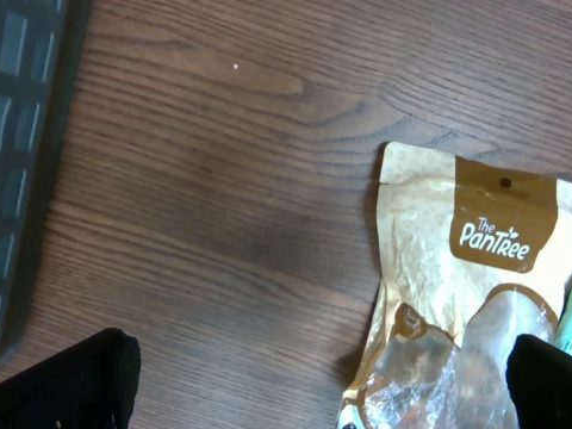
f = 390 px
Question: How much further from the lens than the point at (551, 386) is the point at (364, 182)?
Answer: by 6.9 inches

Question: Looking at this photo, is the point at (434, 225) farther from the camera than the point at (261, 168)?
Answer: no

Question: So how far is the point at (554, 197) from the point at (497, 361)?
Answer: Approximately 4.3 inches.

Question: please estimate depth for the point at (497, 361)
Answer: Close to 9.0 inches.

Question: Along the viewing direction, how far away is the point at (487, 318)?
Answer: The point at (487, 318) sits about 8.9 inches away.

